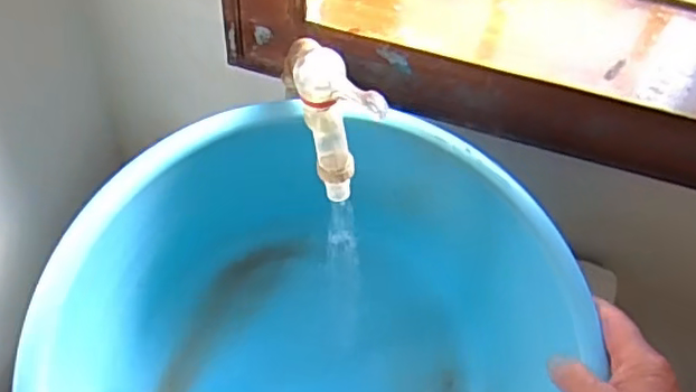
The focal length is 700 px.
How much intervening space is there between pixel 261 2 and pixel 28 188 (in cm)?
27.2

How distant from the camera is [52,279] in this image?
0.437 meters

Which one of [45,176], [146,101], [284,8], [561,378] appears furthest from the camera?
[146,101]

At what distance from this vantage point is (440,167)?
51.7cm

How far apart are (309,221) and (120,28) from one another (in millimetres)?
256

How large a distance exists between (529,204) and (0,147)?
1.363 ft

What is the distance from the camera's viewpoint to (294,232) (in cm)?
59.9

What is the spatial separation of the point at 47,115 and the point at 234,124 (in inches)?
8.59

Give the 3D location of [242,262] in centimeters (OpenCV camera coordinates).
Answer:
(-9.0, 5.6, 58.8)

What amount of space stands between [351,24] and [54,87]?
0.920 feet

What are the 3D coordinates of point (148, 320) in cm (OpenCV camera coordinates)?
(-15.5, 9.7, 53.7)

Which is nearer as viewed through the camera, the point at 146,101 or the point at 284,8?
the point at 284,8

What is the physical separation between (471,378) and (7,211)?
41.1 centimetres

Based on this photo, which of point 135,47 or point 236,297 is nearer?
point 236,297

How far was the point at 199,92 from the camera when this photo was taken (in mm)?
724

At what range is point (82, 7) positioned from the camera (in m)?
0.604

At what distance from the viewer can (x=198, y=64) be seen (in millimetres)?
704

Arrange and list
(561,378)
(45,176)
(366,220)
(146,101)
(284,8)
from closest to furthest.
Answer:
(561,378) → (284,8) → (366,220) → (45,176) → (146,101)

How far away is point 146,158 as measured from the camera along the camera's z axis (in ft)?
1.538

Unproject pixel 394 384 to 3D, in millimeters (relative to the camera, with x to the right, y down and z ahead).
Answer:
(39, 158, 589)

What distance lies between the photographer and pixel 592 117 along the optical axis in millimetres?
514

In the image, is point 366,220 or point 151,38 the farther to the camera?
point 151,38

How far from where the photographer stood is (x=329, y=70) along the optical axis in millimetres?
426
